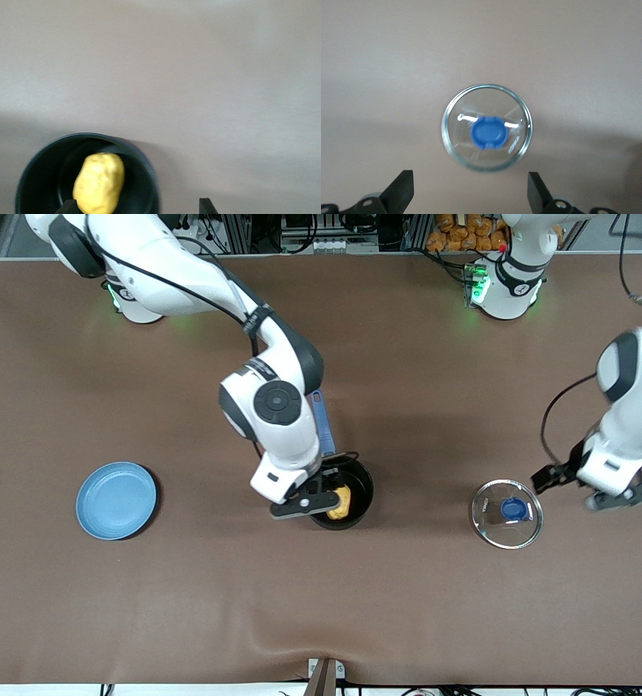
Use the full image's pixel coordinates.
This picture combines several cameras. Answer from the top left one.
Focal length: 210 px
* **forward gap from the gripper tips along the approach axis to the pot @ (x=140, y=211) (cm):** 13.3
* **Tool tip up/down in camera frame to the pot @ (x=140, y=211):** down
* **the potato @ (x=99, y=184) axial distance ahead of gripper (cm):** 9.6
